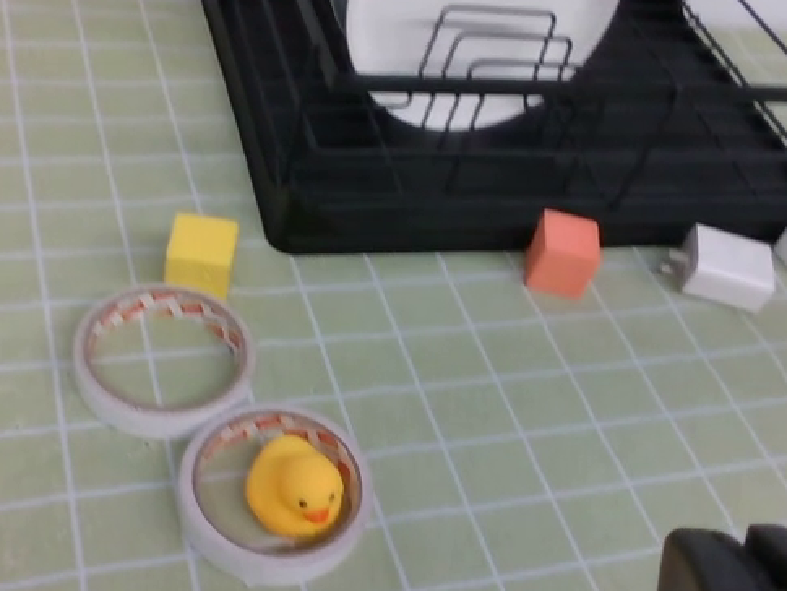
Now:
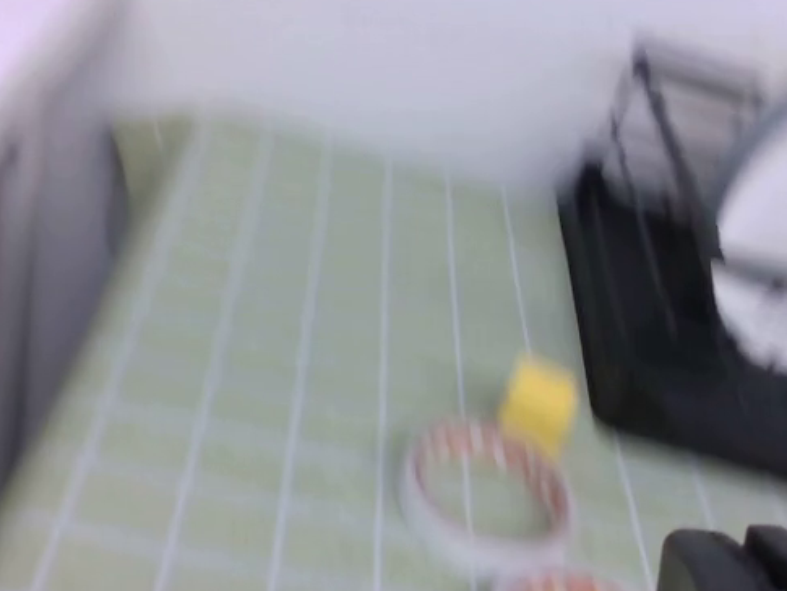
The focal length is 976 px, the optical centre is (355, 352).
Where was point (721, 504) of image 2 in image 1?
[397, 296]
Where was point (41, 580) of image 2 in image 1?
out of view
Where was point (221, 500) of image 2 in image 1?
out of view
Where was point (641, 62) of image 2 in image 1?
out of view
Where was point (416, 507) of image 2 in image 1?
[94, 397]
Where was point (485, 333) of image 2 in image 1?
[146, 179]
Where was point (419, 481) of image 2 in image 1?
[96, 366]
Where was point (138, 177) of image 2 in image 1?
out of view
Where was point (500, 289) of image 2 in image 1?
[155, 124]
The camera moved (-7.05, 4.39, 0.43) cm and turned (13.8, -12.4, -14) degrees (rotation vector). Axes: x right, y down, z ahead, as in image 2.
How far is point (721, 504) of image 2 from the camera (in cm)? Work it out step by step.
Same point in image 1: (397, 296)
Lens distortion: small
Without the rotation = (397, 296) rotated by (-13.8, 12.4, 14) degrees = (599, 573)
Parallax in x = 599 - 721 = -122 px
Pixels from centre = 599 - 355 = 244 px
Depth = (focal length × move right - pixels from centre × move ahead) / parallax = (976 × (-7.05) - 244 × 0.43) / (-122) = (-6880.8 - 104.92) / (-122) = -6985.72 / (-122) = 57.3 cm
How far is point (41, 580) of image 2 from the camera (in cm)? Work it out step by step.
Same point in image 1: out of view, so can't triangulate
Depth ≈ 41.6 cm
